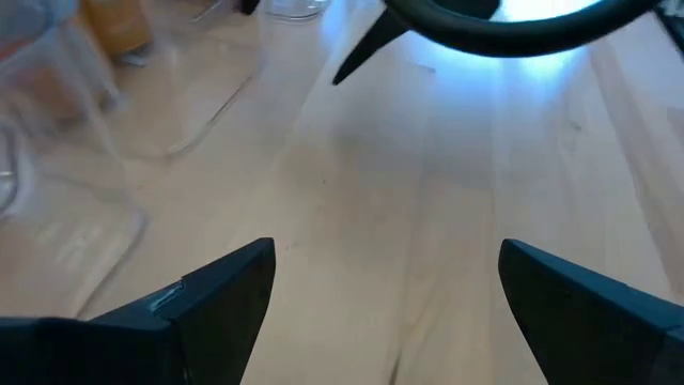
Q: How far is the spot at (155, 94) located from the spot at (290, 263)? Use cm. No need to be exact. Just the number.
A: 18
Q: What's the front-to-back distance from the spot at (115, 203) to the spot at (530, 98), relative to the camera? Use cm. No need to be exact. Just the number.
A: 8
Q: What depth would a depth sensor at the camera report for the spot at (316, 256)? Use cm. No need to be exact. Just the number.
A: 18
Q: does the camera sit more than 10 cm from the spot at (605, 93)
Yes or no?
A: Yes
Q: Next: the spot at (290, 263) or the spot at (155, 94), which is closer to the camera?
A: spot at (290, 263)
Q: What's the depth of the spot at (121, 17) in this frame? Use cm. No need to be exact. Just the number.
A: 26
